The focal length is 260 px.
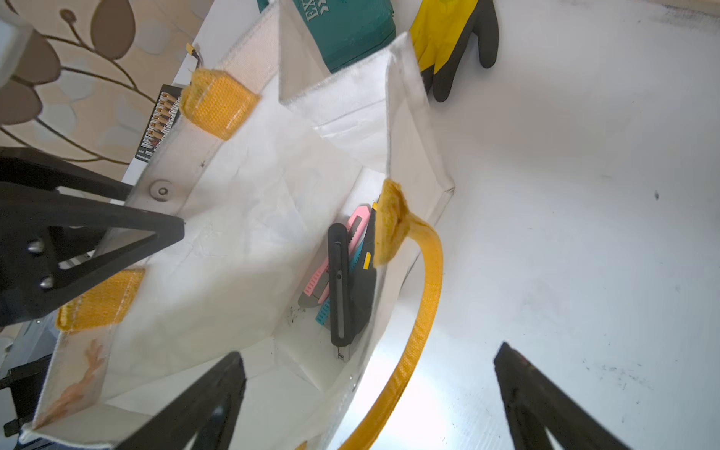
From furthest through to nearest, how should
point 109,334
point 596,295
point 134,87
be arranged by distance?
point 134,87, point 596,295, point 109,334

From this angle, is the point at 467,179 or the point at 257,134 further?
the point at 467,179

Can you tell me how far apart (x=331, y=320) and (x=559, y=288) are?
0.277 meters

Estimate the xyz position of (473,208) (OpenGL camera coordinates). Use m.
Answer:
(0.146, 0.019, -0.329)

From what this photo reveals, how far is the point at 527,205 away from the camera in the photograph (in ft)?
1.028

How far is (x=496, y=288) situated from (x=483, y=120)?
205 millimetres

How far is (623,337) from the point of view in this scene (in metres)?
0.272

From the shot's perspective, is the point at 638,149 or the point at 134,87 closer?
the point at 638,149

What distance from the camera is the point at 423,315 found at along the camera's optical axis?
0.383ft

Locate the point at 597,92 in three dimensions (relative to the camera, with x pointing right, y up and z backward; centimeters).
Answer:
(29.3, 15.3, -31.2)

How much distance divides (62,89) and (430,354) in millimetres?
743

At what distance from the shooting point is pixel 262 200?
261 mm

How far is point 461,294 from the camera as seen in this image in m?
0.319

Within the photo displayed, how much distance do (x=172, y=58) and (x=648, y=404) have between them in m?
0.964

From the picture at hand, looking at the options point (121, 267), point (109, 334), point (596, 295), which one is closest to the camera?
point (121, 267)

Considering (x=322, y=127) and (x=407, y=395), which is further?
(x=407, y=395)

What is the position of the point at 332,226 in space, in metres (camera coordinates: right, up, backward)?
(-0.039, -0.002, -0.364)

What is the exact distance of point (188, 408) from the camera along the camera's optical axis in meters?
0.071

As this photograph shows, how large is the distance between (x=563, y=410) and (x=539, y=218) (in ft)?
0.967

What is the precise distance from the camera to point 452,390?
12.17 inches

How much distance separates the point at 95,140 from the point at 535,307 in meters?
0.815

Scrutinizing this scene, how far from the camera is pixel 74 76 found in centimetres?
47.5

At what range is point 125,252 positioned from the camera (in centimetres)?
17.5
